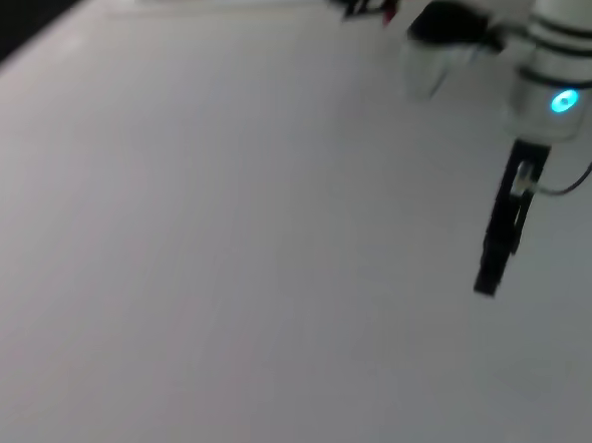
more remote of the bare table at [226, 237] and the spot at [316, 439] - the bare table at [226, 237]
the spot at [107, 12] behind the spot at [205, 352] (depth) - 52.2 cm
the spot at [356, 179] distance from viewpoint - 69.1 cm
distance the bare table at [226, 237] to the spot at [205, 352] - 14.3 cm
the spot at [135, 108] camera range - 86.3 cm
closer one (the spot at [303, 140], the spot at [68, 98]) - the spot at [303, 140]
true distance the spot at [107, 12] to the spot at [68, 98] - 25.8 cm
